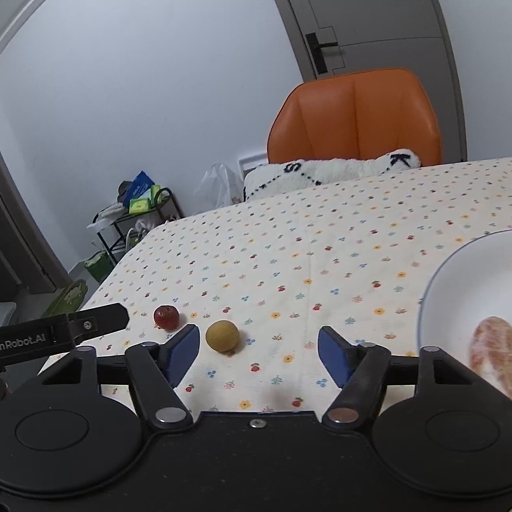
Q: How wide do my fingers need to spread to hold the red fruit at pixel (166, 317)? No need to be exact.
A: Somewhere near 3cm.
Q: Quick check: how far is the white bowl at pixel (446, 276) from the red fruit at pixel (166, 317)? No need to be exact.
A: That's roughly 24cm.
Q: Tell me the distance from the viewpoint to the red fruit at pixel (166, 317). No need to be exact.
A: It's roughly 27cm from the lens.
